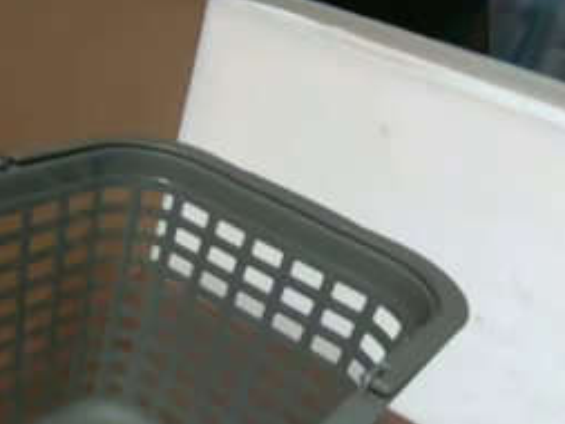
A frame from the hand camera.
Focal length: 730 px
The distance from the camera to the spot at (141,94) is eighty centimetres.
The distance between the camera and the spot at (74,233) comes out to fifty-five centimetres.
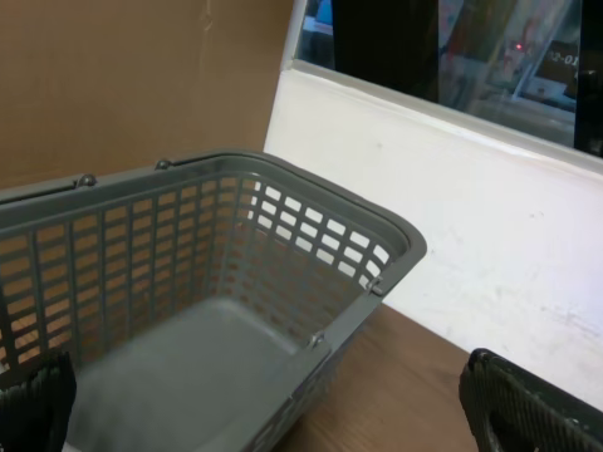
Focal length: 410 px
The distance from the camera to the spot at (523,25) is sixty-two centimetres.
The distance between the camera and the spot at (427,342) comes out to seventy-six centimetres.
